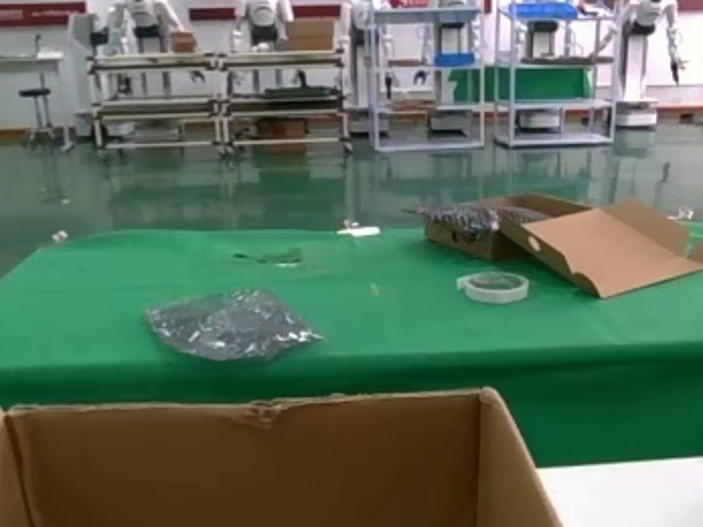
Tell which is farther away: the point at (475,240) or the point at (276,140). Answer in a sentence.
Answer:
Ranking the point at (475,240) and the point at (276,140) by depth, the farther comes out as the point at (276,140).
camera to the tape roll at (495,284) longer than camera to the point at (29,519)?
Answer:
yes
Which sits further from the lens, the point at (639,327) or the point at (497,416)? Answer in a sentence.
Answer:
Of the point at (497,416) and the point at (639,327), the camera is farther from the point at (639,327).
